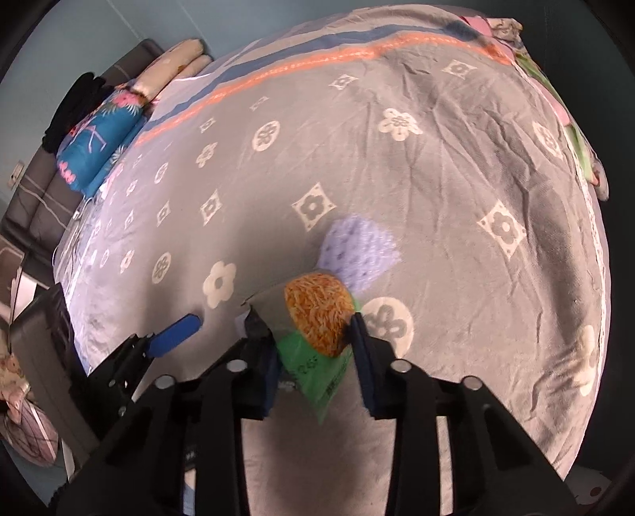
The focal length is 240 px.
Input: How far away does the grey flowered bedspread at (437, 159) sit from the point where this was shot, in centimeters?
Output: The grey flowered bedspread at (437, 159) lies at roughly 17.7 cm from the camera.
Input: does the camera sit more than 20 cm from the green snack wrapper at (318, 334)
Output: no
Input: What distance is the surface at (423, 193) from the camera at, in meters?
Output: In camera coordinates, the surface at (423, 193) has a depth of 0.174 m.
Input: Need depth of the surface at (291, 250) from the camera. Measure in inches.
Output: The z-distance from the camera to the surface at (291, 250) is 8.2 in.
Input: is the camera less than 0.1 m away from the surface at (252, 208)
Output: no
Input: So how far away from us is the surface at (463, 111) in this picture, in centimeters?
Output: The surface at (463, 111) sits 17.1 cm from the camera.
